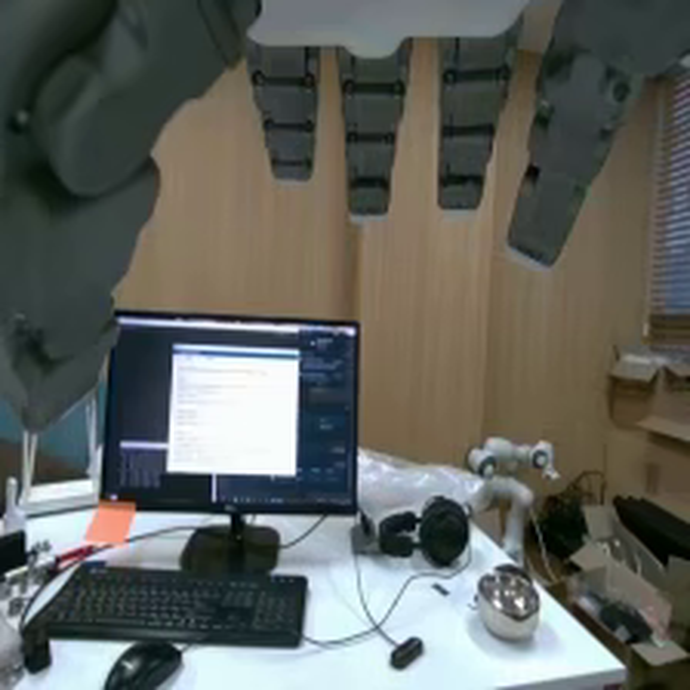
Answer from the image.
<question>Which direction of camera yaw, left or right, would bring the monitor closer to the middle of the image?</question>
<answer>left</answer>
<question>If the picture stays fixed, which way must the frame move to put the mouse in the centre, left or right?</question>
<answer>left</answer>
